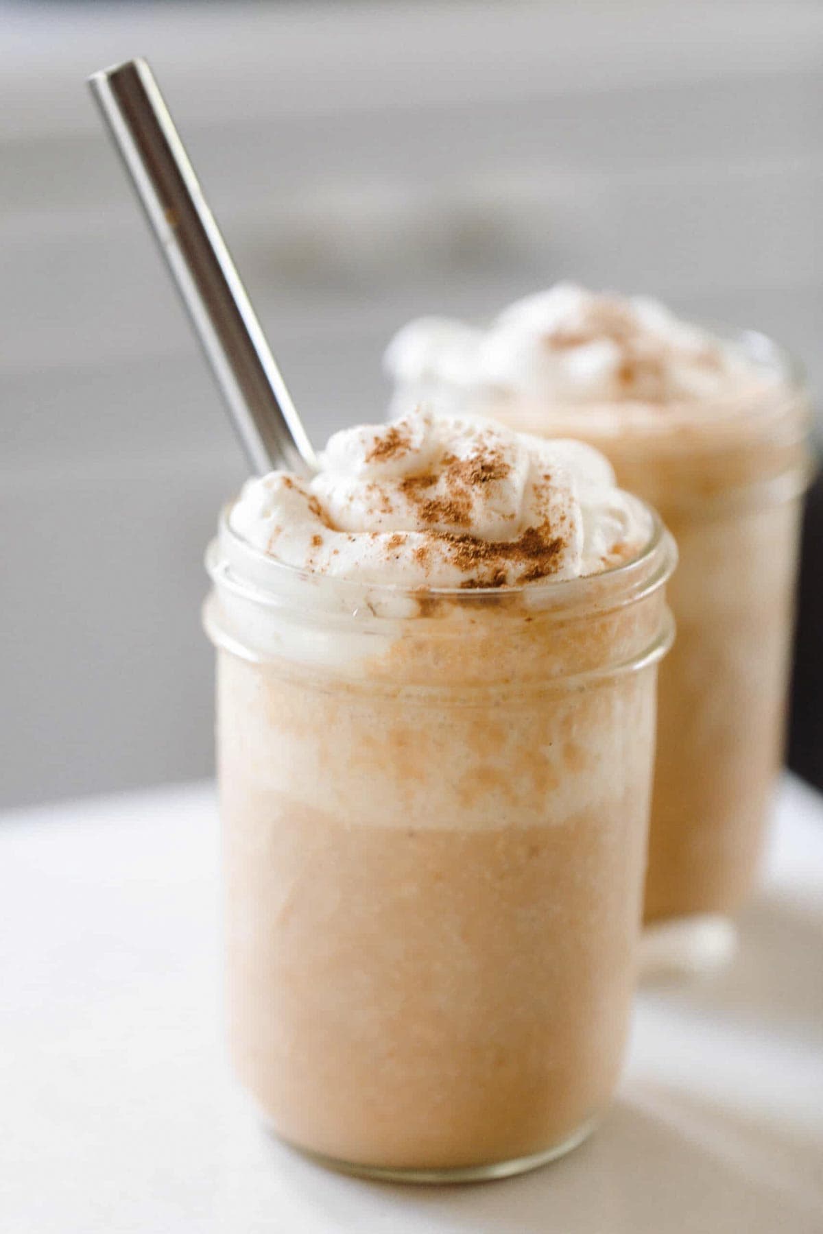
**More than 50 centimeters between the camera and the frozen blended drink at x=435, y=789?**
No

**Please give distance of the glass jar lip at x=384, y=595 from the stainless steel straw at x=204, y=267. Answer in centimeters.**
7.5 centimeters

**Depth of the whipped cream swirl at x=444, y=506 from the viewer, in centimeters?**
37.3 centimeters

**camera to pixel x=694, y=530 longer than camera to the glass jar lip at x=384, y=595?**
Yes

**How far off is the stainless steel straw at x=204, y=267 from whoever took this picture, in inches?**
15.7 inches

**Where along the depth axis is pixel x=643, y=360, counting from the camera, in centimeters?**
46.6 centimeters

